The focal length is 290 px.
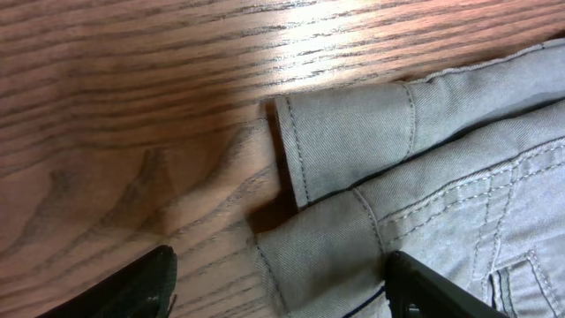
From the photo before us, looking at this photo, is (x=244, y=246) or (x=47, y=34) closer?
(x=47, y=34)

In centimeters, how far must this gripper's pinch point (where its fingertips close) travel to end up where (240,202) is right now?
2.6

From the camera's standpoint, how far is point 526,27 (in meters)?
0.107

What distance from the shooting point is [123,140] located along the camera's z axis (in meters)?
0.094

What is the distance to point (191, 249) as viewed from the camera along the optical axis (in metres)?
0.109

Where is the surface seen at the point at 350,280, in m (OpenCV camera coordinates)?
(0.021, 0.038, 0.091)

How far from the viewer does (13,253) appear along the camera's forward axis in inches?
3.87

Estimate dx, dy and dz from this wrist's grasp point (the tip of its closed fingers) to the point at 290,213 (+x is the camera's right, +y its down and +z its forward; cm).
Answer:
(0.4, -1.3, 1.7)

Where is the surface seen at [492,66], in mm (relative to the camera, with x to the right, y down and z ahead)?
(67, -30, 92)

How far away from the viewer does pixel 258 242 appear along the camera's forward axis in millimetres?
88

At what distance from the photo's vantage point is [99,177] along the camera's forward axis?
0.315ft

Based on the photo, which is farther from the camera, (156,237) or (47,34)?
(156,237)

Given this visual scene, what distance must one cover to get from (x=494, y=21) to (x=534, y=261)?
9.7 cm

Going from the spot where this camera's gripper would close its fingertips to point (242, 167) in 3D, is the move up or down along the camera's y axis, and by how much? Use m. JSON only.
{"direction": "up", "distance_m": 0.031}

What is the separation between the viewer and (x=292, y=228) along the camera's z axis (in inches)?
3.50

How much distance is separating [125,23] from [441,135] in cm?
10.4

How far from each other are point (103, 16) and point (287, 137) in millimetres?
65

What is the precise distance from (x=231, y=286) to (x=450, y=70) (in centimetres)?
11.6

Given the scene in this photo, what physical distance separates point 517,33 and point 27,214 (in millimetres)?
187

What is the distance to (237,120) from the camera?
0.324ft

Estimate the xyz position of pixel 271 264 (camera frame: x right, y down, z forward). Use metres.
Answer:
(-0.004, 0.032, 0.087)

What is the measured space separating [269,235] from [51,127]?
0.077m

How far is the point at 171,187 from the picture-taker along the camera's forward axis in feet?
0.332

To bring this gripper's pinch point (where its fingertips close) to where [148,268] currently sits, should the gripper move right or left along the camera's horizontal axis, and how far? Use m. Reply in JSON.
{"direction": "left", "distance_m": 0.036}
